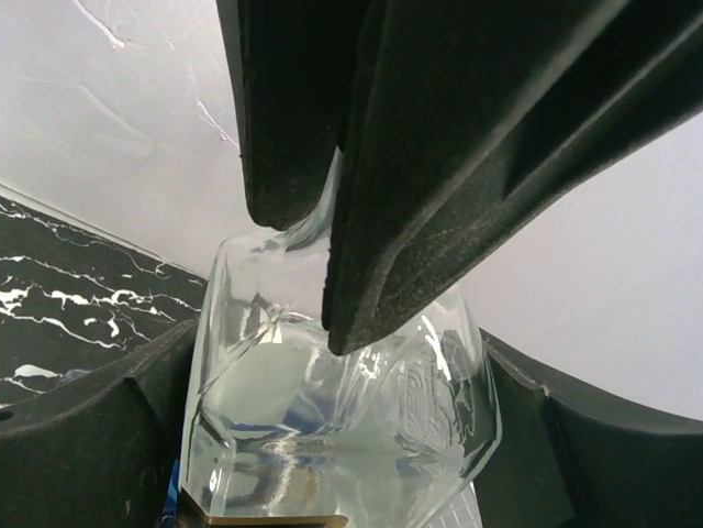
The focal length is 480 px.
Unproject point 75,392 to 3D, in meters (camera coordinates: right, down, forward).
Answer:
(-0.052, 0.024, 0.086)

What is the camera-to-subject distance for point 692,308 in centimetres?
46.8

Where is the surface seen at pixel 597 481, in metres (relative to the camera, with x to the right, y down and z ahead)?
(0.034, 0.030, 0.066)

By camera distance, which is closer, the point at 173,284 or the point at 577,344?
the point at 173,284

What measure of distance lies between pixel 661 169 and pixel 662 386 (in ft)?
0.724

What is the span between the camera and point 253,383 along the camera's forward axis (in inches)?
3.49

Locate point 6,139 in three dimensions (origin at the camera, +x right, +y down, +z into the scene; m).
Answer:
(-0.292, -0.105, 0.388)

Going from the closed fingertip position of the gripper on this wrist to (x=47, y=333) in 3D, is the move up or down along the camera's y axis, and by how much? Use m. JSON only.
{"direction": "down", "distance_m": 0.029}

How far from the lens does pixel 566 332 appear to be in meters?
0.533

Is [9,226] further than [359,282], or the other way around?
[9,226]

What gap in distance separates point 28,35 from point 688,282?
0.610 m

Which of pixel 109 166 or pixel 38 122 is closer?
pixel 38 122

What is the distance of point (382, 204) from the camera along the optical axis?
0.165ft

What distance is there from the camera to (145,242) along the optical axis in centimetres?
47.6

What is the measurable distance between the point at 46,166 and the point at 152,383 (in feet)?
1.338

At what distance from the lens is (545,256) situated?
570mm

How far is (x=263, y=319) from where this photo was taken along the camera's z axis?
0.094 metres

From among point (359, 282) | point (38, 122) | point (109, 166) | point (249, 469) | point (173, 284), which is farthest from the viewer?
point (173, 284)

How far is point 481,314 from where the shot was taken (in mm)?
594

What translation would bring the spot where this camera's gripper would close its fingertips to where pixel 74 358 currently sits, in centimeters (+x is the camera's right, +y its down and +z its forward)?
(-19.4, 4.8, 18.6)

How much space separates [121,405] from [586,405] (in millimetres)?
80

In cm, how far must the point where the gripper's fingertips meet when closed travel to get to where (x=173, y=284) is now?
36.4

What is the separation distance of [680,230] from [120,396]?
1.806 ft

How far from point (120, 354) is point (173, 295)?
0.331ft

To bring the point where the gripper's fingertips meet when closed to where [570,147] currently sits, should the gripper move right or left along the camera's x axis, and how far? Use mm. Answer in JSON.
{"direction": "right", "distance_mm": 38}

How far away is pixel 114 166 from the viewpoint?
17.34 inches

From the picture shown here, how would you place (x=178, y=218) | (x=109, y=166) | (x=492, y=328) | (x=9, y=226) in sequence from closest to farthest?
(x=9, y=226) → (x=109, y=166) → (x=178, y=218) → (x=492, y=328)
